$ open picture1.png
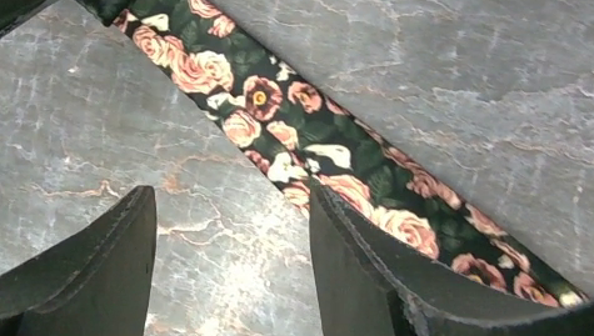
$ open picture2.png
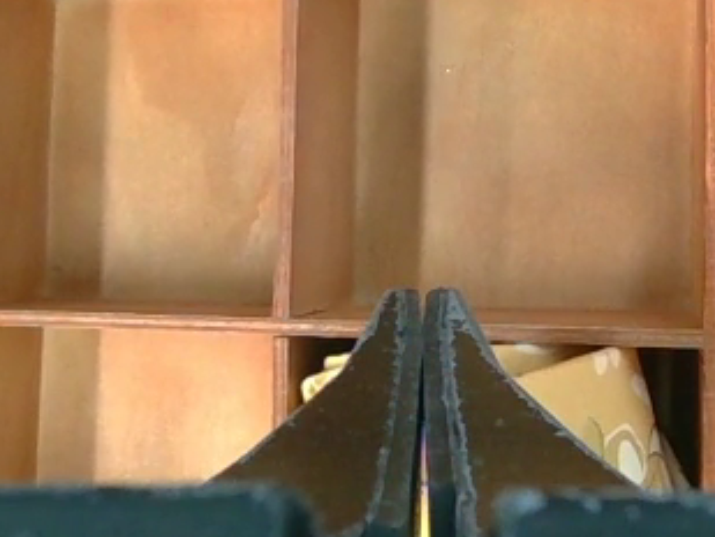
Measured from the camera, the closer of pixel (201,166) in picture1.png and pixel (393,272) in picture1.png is pixel (393,272) in picture1.png.
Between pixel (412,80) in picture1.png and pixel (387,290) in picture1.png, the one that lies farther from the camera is pixel (412,80) in picture1.png.
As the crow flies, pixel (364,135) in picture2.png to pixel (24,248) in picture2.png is 9 cm.
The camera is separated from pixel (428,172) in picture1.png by 26 cm.
